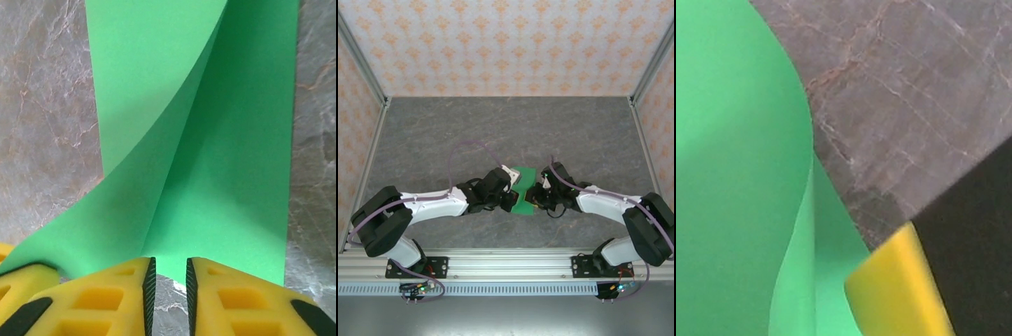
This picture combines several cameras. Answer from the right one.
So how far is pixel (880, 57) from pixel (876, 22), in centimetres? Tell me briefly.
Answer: roughly 1.4 cm
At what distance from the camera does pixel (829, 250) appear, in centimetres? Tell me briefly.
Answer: Close to 16.5 cm.
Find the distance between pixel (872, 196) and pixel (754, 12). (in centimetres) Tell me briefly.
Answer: Around 7.6 cm.
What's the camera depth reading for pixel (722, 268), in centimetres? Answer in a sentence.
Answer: I'd say 14.8 cm.
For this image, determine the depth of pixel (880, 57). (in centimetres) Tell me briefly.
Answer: Around 19.7 cm.
